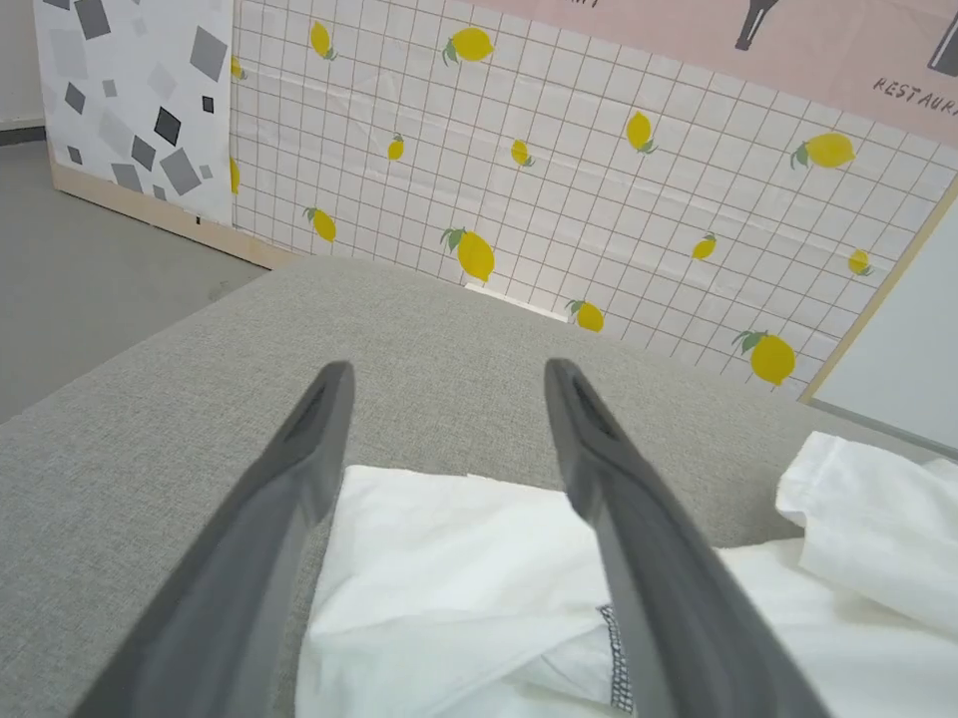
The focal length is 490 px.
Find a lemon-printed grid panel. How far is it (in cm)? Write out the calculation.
Position in the image: (558, 171)
Edge pixels: (234, 79), (885, 275)
Size in pixels = sqrt((885 - 234)^2 + (275 - 79)^2) = 680 px
Actual size: about 121.8 cm
Depth = focal length * actual size / size in pixels = 490 * 121.8 / 680 = 87.8 cm
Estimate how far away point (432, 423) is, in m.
0.288
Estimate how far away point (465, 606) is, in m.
0.192
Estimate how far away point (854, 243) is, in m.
0.766
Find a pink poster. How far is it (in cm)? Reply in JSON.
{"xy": [796, 51], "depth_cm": 68.6}
